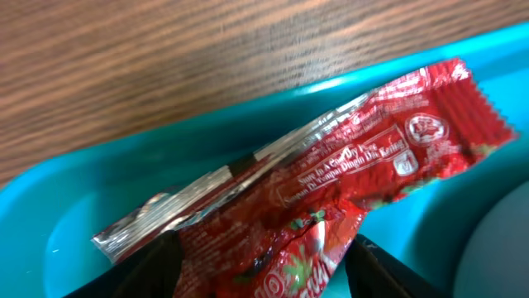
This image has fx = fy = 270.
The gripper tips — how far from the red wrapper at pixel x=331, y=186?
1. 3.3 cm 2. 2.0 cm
1. 3.3 cm
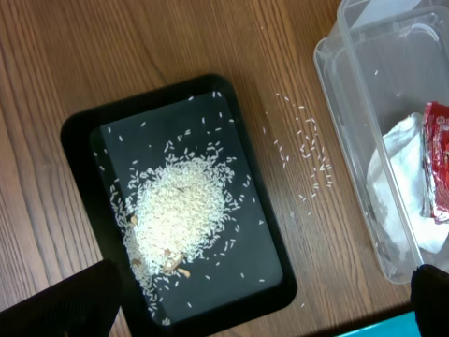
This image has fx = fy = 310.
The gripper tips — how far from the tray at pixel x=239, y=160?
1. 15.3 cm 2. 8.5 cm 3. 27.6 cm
3. 27.6 cm
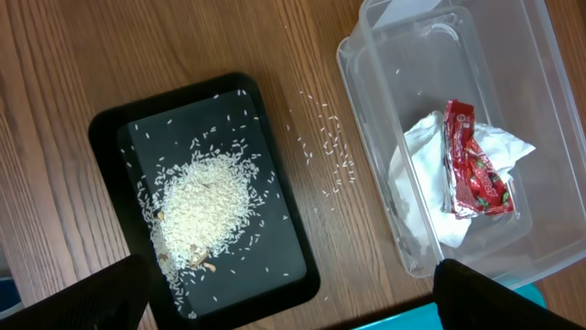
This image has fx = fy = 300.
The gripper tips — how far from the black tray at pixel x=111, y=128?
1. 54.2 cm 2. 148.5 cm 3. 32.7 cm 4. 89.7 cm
3. 32.7 cm
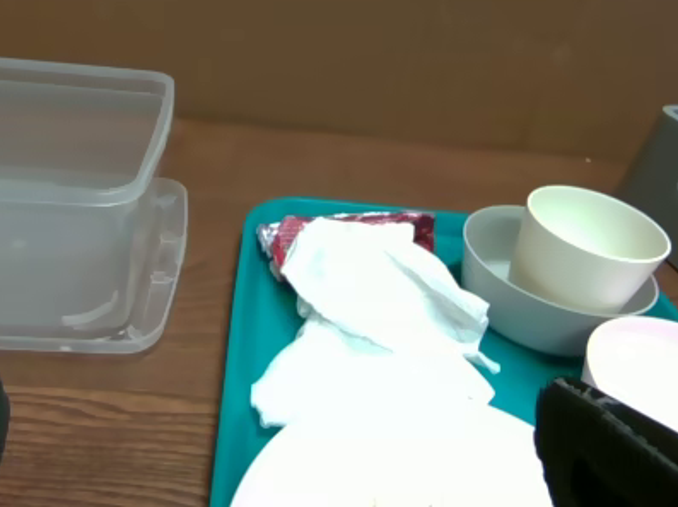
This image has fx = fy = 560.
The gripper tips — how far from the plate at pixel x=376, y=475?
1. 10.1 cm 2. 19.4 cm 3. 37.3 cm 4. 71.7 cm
2. 19.4 cm
